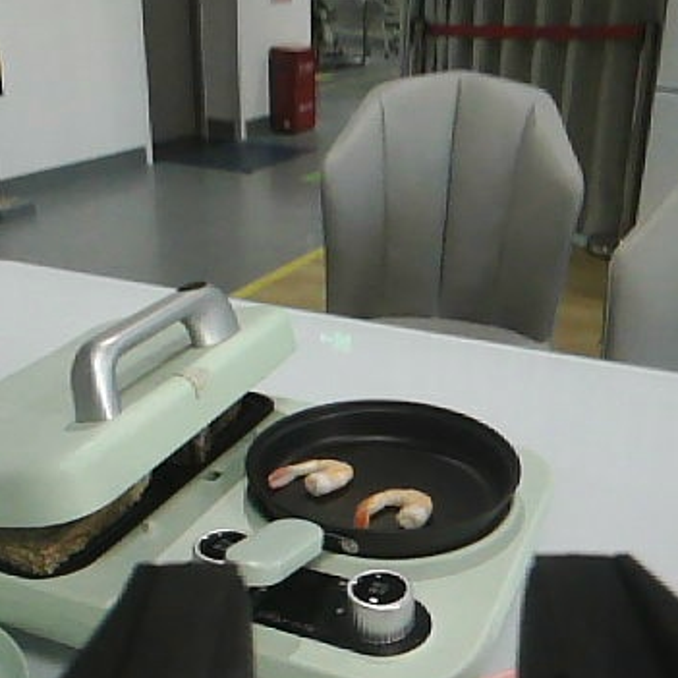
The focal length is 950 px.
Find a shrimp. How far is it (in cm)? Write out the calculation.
Location: (414, 505)
Endpoints: (356, 508), (431, 508)
Size in the image = 431 − 356 = 75 px
Actual size ≈ 4.3 cm
Depth = focal length × actual size ÷ size in the image = 950 × 4.3 ÷ 75 = 54.5 cm
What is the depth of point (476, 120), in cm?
180.6
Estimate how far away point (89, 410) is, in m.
0.49
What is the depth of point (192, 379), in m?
0.53
